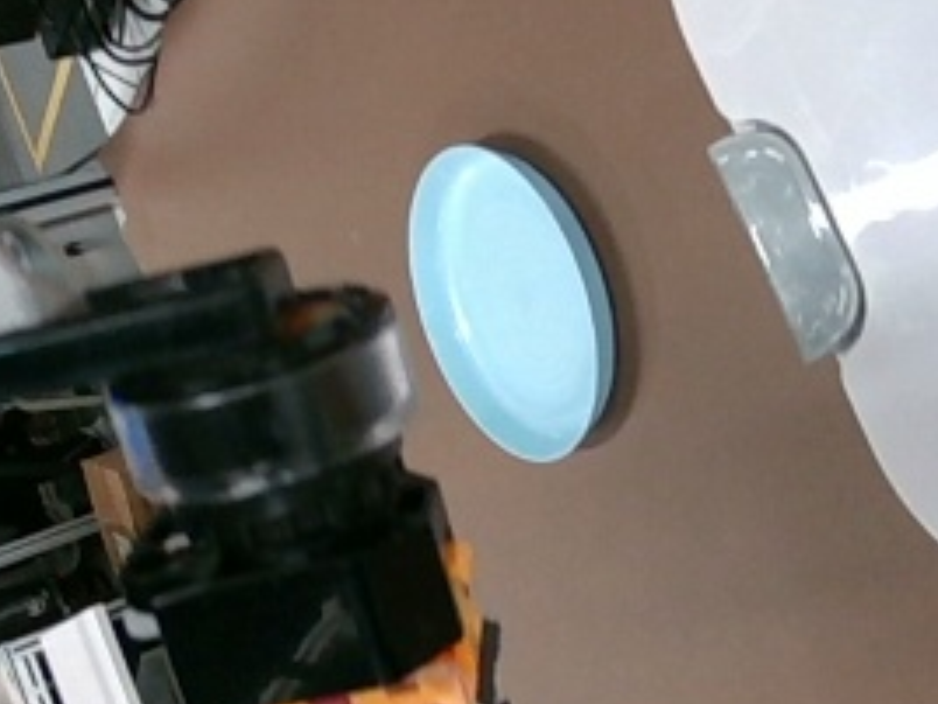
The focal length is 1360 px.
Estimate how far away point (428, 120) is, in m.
0.811
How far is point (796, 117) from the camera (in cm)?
34.7
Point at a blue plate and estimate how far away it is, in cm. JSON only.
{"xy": [512, 302], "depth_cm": 78.2}
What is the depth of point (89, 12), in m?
1.206
